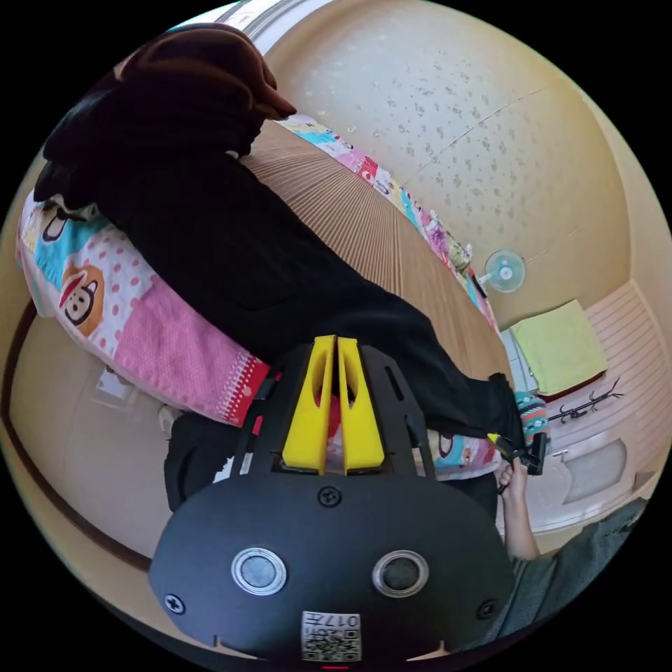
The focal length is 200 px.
Looking at this photo, what's the depth of the point at (x=465, y=251), in mm?
=> 1003 millimetres
Work out how far the point at (x=211, y=317) is from the camera's viewpoint. Use mm.
=> 137 millimetres
What's the range from the camera to the point at (x=416, y=295), in mm?
=> 437 millimetres
depth of the point at (x=325, y=190)
Use mm.
=> 375 millimetres
distance camera the point at (x=171, y=292)
Use mm.
=> 121 millimetres
Distance of the point at (x=218, y=334) from the lens, in mm?
=> 139 millimetres
What depth does the camera see the point at (x=208, y=386) at, in mm?
=> 130 millimetres
